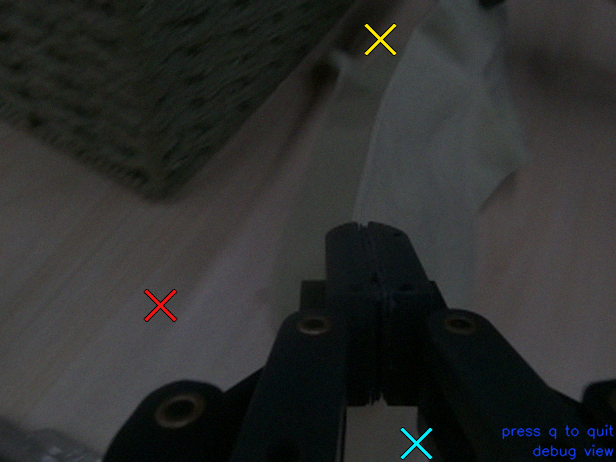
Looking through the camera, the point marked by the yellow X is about 248 millimeters away.
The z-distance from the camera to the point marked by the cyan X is 134 millimeters.
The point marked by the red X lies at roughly 143 millimeters from the camera.
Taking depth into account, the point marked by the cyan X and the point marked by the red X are 96 millimeters apart.
